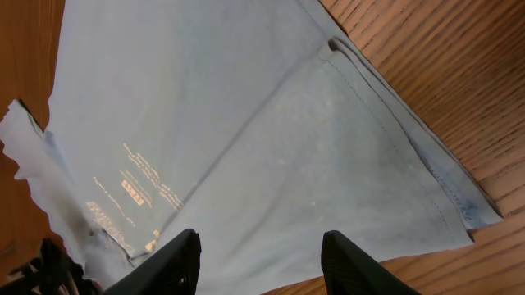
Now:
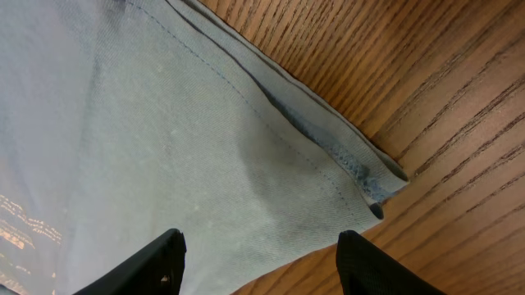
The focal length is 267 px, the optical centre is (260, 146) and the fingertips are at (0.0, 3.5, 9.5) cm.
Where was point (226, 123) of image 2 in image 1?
[367, 149]
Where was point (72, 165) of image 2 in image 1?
[220, 152]
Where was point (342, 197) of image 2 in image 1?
[444, 220]
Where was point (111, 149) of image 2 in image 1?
[260, 148]
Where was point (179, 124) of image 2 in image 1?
[326, 143]
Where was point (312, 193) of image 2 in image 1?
[418, 212]
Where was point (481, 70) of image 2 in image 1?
out of view
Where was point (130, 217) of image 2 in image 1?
[249, 200]
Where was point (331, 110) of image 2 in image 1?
[452, 156]
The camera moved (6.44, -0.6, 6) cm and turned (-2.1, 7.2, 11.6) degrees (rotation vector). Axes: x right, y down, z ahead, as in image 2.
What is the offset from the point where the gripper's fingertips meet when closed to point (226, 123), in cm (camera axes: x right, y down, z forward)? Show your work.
In image 1: (367, 149)
Lens distortion: small
Without the rotation = (367, 149) rotated by (2.1, -7.2, -11.6) degrees = (328, 122)
Parallax in x = 328 - 226 = 102 px
Pixels from centre = 328 - 260 = 68 px
Depth = (focal length · move right - pixels from centre · move ahead) / parallax = (267 · 6.44 - 68 · 6) / 102 = (1719.48 - 408) / 102 = 1311.48 / 102 = 12.9 cm
Right of the camera = (x - centre x) · depth / focal length = (226 - 260) · 12.9 / 267 = -1.6 cm
Down from the camera = (y - centre y) · depth / focal length = (123 - 146) · 12.9 / 267 = -1.1 cm
From the fingertips = (right, down, depth) - fingertips = (-1.6, -1.1, 12.9) - (0.0, 3.5, 9.5) = (-1.6, -4.6, 3.4) cm
Is that point where the fingertips would close? no
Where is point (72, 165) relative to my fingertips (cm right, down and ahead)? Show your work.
In image 1: (220, 152)
Lens distortion: small
Without the rotation = (220, 152) rotated by (2.1, -7.2, -11.6) degrees = (186, 154)
Parallax in x = 186 - 72 = 114 px
Pixels from centre = 186 - 260 = -74 px
Depth = (focal length · move right - pixels from centre · move ahead) / parallax = (267 · 6.44 - (-74) · 6) / 114 = (1719.48 - (-444)) / 114 = 2163.48 / 114 = 19.0 cm
Right of the camera = (x - centre x) · depth / focal length = (72 - 260) · 19.0 / 267 = -13.4 cm
Down from the camera = (y - centre y) · depth / focal length = (165 - 146) · 19.0 / 267 = 1.4 cm
From the fingertips = (right, down, depth) - fingertips = (-13.4, 1.4, 19.0) - (0.0, 3.5, 9.5) = (-13.4, -2.1, 9.5) cm
Is that point where the fingertips would close? no
